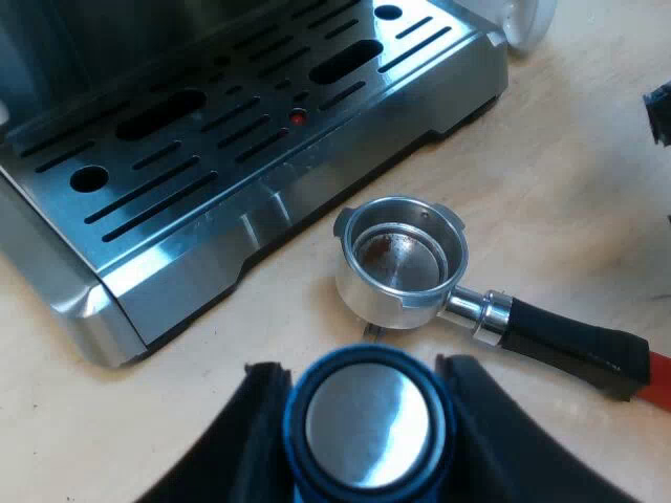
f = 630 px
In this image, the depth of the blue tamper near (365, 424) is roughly 4 in.
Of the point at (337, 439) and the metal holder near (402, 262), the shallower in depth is the point at (337, 439).
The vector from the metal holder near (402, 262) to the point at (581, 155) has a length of 7 in.
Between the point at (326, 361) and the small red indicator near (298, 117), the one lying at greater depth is the small red indicator near (298, 117).
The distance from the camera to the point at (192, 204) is 12 in.
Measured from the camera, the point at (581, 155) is 17 in away.
